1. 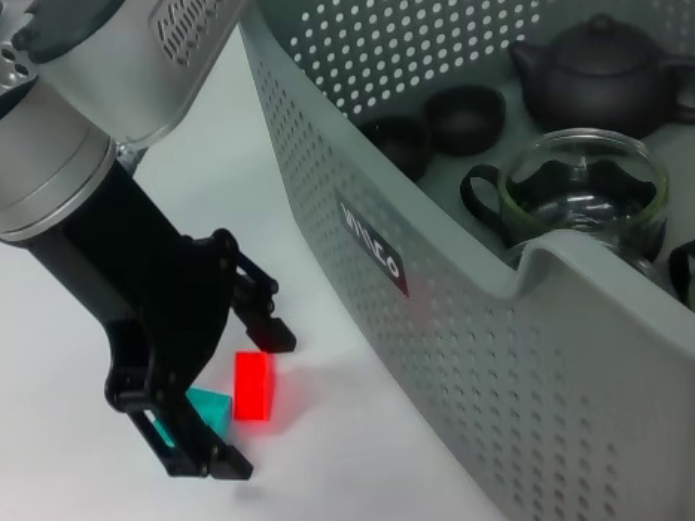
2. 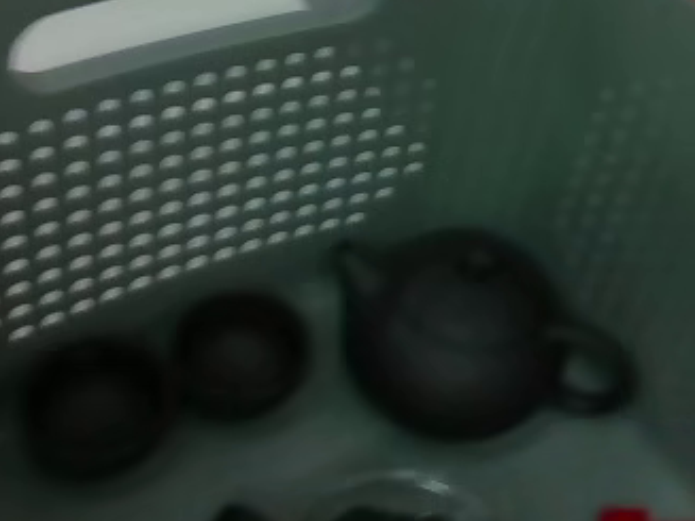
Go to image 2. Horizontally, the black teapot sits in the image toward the right.
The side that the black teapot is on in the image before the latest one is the right.
